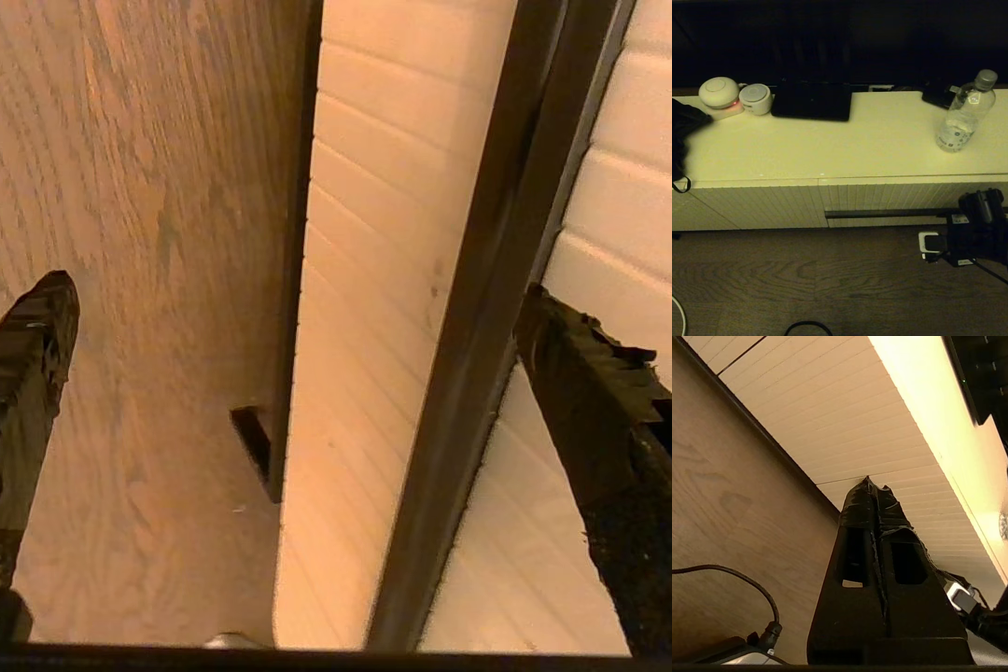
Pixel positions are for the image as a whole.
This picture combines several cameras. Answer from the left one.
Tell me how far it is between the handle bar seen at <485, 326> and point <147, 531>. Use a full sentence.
Between the handle bar seen at <485, 326> and point <147, 531>, the distance is 47.9 centimeters.
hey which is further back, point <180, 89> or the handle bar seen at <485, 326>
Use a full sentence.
Comparing how far point <180, 89> and the handle bar seen at <485, 326> are from the camera, the farther is point <180, 89>.
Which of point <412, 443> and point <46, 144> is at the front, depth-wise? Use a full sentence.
Out of point <412, 443> and point <46, 144>, closest to the camera is point <412, 443>.
